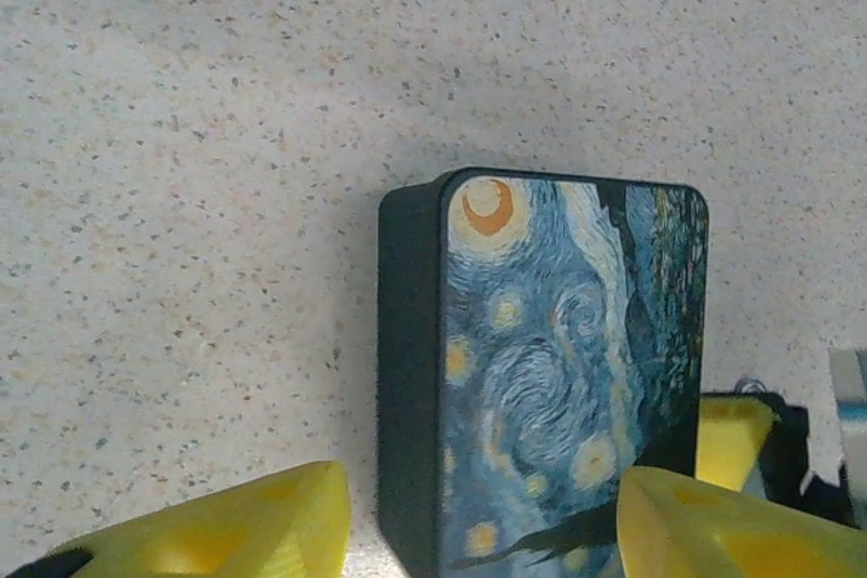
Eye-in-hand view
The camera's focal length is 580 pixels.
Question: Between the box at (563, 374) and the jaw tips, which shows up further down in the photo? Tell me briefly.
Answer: In the photo, the jaw tips appear further down.

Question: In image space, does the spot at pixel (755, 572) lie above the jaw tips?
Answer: No.

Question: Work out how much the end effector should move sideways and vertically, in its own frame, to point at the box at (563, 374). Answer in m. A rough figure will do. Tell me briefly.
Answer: You'd move 0.03 meters right and 0.06 meters down.

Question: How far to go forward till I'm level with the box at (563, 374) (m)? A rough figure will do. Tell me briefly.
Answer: I'd say 0.12 meters.

